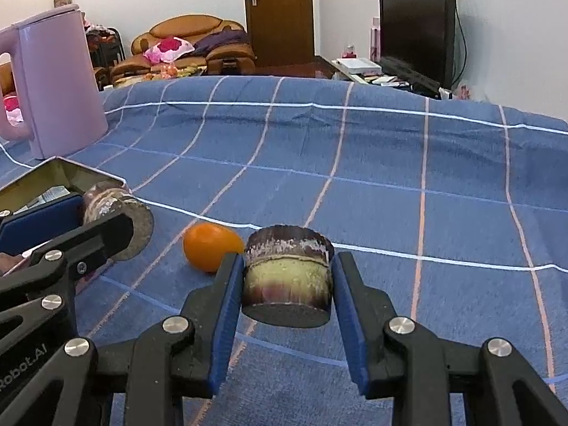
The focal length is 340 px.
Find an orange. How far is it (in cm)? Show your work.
Position in the image: (206, 243)
Opposite edges: (188, 261), (230, 229)
Apparent size = √((230 − 188)² + (261 − 229)²) = 53 px
Real size ≈ 3.5 cm
Depth = focal length × real size ÷ apparent size = 340 × 3.5 ÷ 53 = 22.5 cm
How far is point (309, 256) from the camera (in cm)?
11.2
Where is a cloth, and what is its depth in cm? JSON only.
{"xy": [173, 47], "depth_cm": 320.1}
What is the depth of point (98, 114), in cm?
45.8
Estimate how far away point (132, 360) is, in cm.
6.2
